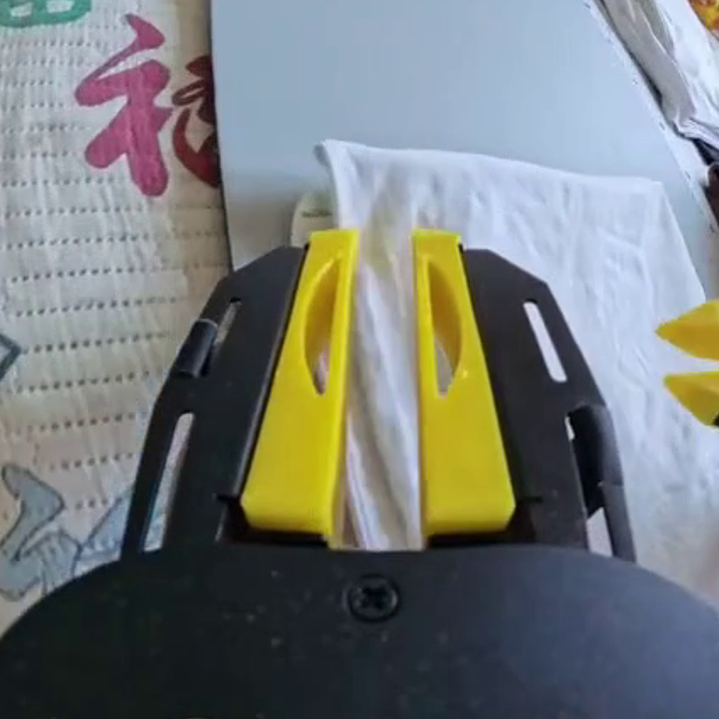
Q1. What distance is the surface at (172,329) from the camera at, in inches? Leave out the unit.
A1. 6.7

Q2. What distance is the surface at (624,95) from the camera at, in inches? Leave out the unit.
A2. 14.4

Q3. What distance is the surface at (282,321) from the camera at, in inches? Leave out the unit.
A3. 3.7

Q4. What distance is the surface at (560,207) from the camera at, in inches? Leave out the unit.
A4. 8.9

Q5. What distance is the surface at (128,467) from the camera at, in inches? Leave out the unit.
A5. 6.0

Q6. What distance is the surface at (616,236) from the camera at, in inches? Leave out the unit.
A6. 9.6

